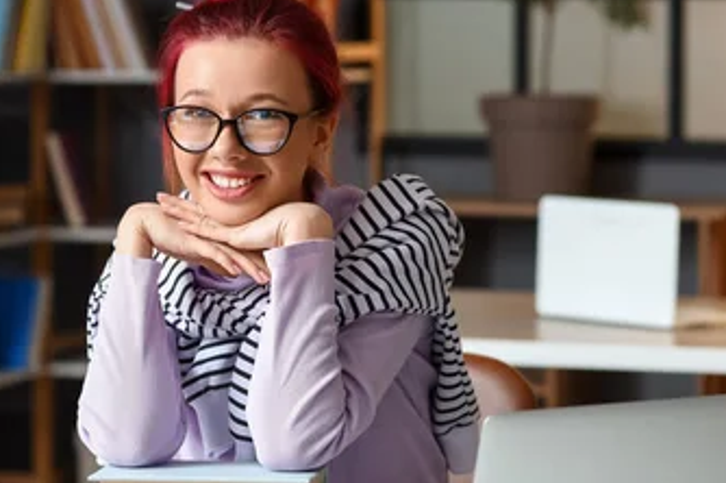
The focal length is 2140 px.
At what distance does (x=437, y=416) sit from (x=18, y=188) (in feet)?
11.0

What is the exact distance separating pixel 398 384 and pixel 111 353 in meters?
0.32

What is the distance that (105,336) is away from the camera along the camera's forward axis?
207 cm

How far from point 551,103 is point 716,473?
3776 mm

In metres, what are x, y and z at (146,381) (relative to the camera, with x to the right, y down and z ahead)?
(-0.21, 0.13, 2.05)

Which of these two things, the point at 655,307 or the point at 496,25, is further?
the point at 496,25

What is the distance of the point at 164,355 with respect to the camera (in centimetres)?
208

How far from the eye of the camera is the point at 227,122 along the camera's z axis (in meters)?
2.08

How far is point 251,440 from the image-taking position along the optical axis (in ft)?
6.95

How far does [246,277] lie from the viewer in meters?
2.11

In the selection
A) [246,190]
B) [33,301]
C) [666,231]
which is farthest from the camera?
[33,301]

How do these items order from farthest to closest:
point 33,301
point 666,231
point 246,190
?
point 33,301
point 666,231
point 246,190

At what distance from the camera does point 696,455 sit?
5.83 ft

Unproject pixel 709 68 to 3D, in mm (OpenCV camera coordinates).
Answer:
(941, -470, 5781)

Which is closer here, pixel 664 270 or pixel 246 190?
pixel 246 190

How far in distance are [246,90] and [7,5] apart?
335 centimetres

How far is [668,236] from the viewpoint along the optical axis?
12.5 ft

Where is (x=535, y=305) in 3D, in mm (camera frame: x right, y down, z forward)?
(342, 127, 4225)

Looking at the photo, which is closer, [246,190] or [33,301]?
[246,190]

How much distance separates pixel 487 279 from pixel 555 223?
189cm

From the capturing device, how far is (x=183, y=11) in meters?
2.16

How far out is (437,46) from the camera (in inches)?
234

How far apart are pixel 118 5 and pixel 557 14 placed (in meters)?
1.20
